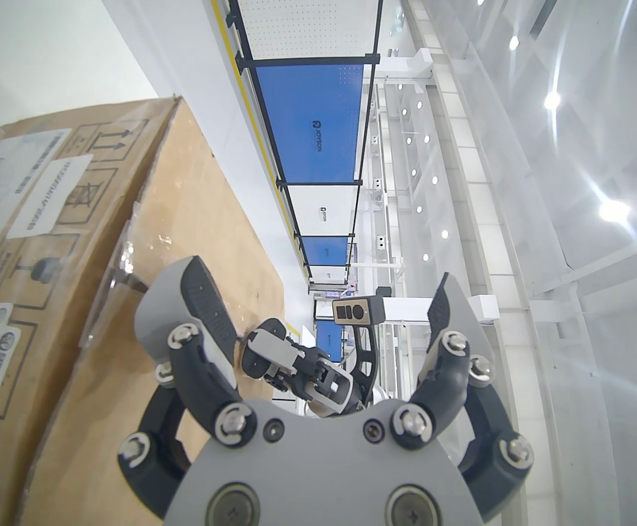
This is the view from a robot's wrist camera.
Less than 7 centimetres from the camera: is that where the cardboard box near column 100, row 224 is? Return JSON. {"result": false}
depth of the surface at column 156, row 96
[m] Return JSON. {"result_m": 0.311}
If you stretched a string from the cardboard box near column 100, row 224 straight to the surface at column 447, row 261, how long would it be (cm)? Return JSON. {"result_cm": 618.1}
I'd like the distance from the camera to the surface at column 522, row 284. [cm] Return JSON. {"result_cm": 451.3}
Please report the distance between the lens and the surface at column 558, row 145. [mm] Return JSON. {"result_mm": 3392}
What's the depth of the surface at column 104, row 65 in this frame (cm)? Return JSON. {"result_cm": 23.3}
